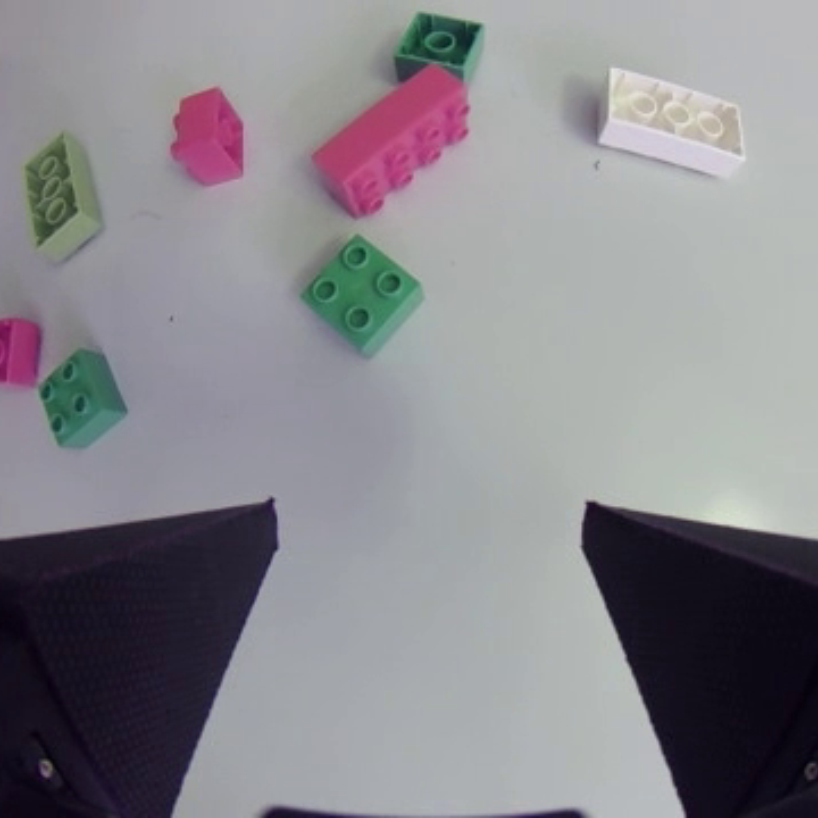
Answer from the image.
Prompt: From the camera's view, to catch the green square brick at <362, 296> before it topples sideways into the white brick at <671, 119>, put the support on its left or right side?
Options: left | right
Response: right

Prompt: Loading items starting from the right side of the image, is the white brick at <671, 119> loaded before or after the green square brick at <362, 296>?
Options: after | before
Response: before

Prompt: If y grows downward from the top of the photo, does the white brick at <671, 119> have a smaller y than the green square brick at <362, 296>?
Options: yes | no
Response: yes

